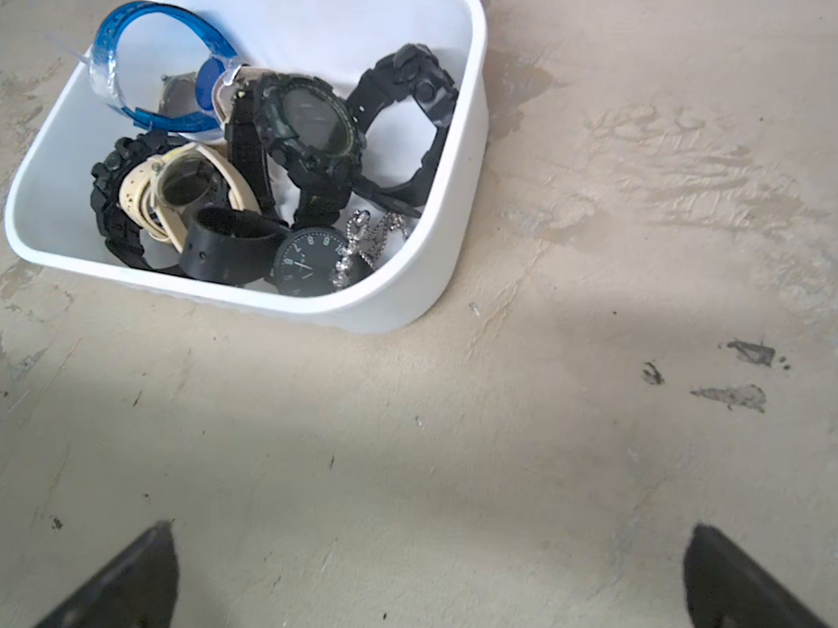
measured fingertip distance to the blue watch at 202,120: 302 millimetres
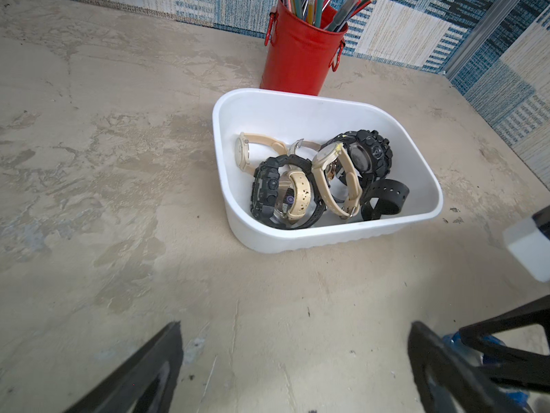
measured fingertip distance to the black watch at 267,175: 135 millimetres
